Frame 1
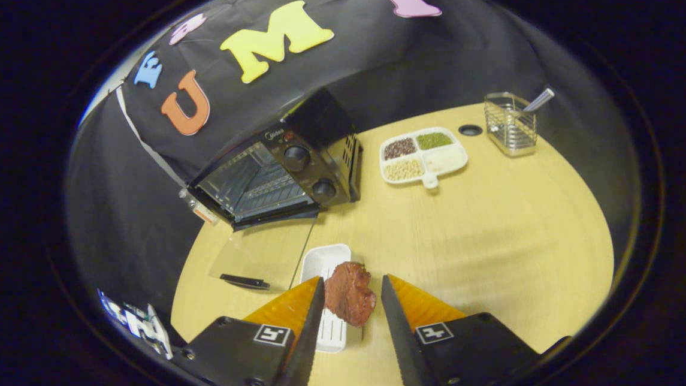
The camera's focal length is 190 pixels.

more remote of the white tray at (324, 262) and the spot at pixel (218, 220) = spot at pixel (218, 220)
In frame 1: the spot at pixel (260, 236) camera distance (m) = 0.397
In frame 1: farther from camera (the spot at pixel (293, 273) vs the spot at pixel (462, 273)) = spot at pixel (293, 273)
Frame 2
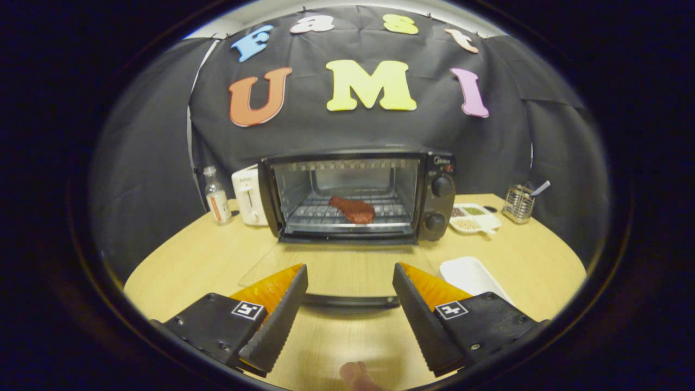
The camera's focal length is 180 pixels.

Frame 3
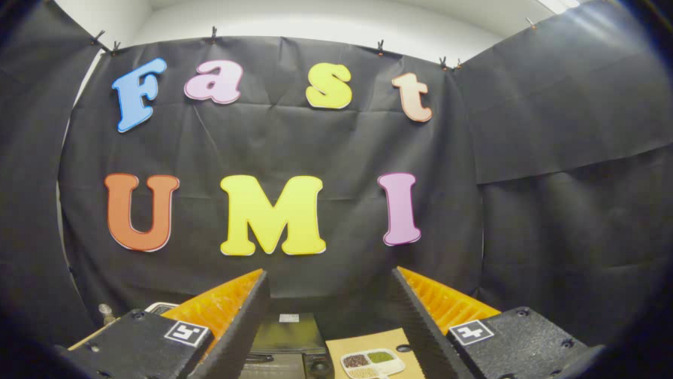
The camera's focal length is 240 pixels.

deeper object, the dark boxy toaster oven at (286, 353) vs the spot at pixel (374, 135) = spot at pixel (374, 135)
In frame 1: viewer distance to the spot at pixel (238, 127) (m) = 0.632
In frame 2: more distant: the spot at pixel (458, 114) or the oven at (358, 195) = spot at pixel (458, 114)
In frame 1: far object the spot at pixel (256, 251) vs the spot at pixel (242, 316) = spot at pixel (256, 251)
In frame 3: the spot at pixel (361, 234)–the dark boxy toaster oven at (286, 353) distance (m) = 0.531
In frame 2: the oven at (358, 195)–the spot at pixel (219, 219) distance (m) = 0.426
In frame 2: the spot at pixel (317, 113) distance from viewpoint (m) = 0.595
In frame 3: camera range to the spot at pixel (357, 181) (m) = 0.862
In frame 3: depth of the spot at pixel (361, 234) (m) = 0.823
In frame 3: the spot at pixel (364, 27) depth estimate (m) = 1.029
